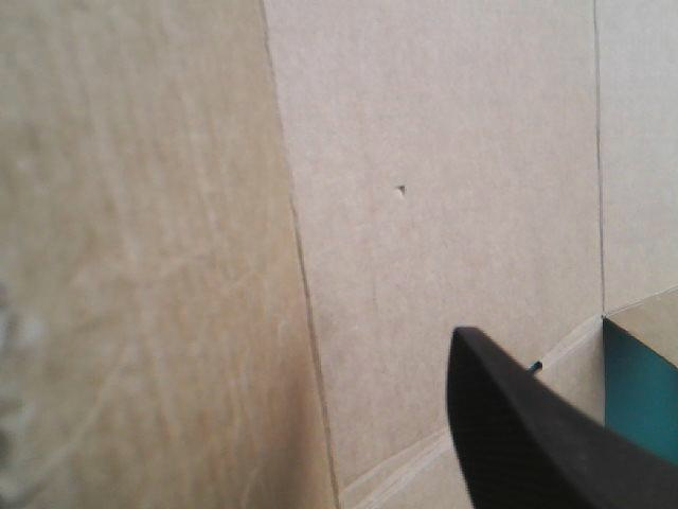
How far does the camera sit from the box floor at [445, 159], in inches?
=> Its depth is about 6.5 inches.
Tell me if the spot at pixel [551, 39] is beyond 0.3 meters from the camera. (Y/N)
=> N
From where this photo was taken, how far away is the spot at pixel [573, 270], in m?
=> That's 0.228 meters.
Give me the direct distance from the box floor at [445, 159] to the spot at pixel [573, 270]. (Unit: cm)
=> About 10.1 centimeters, straight-line.
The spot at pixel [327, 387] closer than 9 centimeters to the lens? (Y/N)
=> N
